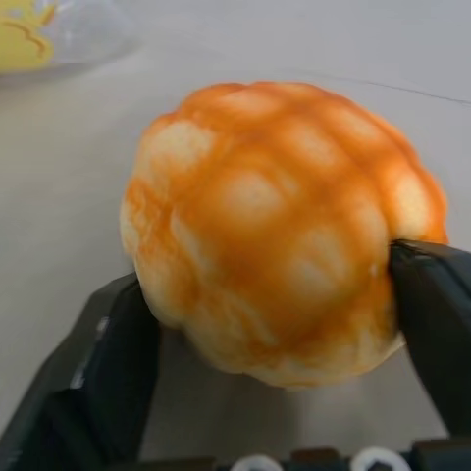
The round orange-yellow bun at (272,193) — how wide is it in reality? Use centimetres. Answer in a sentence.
The true width of the round orange-yellow bun at (272,193) is 6.5 centimetres.
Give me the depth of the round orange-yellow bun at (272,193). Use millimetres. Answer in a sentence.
The distance from the camera to the round orange-yellow bun at (272,193) is 73 millimetres.
